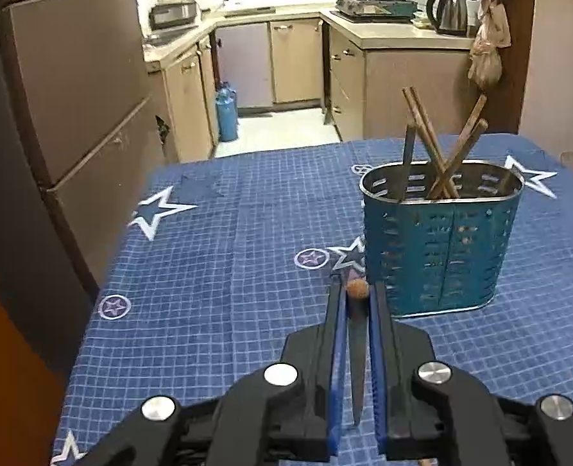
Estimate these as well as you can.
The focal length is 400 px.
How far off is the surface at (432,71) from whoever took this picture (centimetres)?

145.0

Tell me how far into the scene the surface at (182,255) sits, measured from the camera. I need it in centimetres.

50.7

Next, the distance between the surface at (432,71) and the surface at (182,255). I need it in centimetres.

138.1

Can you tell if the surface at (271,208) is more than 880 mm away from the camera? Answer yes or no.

no

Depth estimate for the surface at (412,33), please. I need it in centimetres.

149.3

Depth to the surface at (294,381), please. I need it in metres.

0.078

